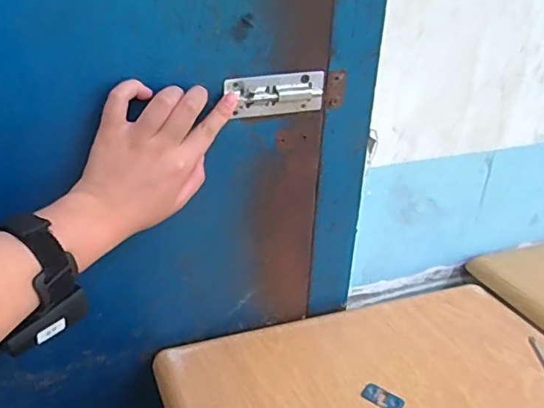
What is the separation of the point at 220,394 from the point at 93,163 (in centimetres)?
23.5

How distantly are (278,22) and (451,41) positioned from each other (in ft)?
0.615

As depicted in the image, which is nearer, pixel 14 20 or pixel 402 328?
pixel 14 20

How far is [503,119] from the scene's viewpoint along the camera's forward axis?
0.600 metres

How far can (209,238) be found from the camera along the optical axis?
0.497m

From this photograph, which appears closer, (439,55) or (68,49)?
(68,49)

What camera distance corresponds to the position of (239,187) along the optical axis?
0.487m

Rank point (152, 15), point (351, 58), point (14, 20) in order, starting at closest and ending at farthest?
1. point (14, 20)
2. point (152, 15)
3. point (351, 58)

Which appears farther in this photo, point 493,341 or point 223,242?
point 493,341

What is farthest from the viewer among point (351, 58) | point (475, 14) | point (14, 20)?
point (475, 14)

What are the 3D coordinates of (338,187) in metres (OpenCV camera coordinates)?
(0.063, -0.016, 0.527)

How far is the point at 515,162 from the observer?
63.3 centimetres

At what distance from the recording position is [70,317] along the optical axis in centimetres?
37.8

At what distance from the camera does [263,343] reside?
53.3 centimetres

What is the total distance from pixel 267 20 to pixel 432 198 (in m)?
0.292

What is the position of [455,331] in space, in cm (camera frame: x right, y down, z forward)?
(18.6, 13.1, 56.9)

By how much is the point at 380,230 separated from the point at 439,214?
0.075m

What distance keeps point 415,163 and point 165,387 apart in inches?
13.45

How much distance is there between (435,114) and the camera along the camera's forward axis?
0.560 metres

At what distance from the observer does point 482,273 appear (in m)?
0.648

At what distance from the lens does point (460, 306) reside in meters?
0.606

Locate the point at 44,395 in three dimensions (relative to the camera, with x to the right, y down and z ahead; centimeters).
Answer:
(-22.2, 18.8, 48.5)

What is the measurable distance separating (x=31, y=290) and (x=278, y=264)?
0.893ft
